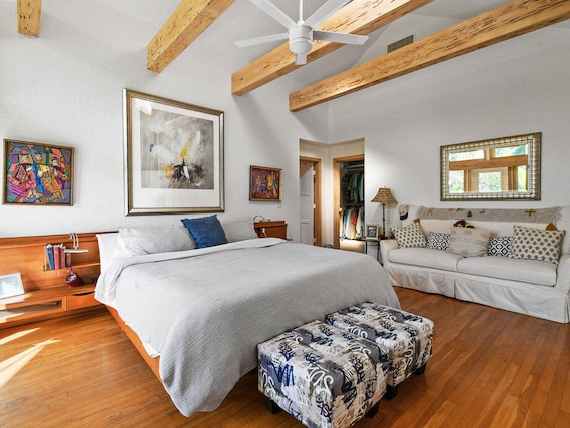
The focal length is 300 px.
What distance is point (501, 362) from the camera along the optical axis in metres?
2.13

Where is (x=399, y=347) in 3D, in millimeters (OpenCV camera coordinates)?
(624, 730, 1648)

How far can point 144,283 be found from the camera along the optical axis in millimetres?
1942

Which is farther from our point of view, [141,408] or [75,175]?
[75,175]

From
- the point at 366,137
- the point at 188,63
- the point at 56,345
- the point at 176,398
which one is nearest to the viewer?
the point at 176,398

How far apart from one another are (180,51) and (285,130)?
2.22 metres

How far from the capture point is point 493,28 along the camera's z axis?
9.02 feet

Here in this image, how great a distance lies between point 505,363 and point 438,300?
4.56 ft

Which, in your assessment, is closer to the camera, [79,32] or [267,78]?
[79,32]

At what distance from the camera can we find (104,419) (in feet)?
4.94

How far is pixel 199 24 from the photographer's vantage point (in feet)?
7.94

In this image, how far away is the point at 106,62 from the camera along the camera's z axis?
3061 millimetres

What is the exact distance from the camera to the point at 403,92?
482cm

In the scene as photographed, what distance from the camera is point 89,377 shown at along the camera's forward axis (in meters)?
1.88

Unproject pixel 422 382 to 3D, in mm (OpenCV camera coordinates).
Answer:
(855, 1050, 1883)

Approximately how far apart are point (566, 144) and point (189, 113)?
175 inches

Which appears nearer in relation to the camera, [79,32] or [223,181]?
[79,32]

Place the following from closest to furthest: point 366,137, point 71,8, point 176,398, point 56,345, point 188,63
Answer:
point 176,398 → point 56,345 → point 71,8 → point 188,63 → point 366,137

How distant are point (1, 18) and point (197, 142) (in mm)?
2030

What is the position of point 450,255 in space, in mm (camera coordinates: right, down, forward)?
(1992, 495, 3654)

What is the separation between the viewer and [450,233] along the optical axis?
395 centimetres

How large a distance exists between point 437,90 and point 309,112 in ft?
6.65

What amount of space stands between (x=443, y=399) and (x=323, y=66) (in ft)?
15.6
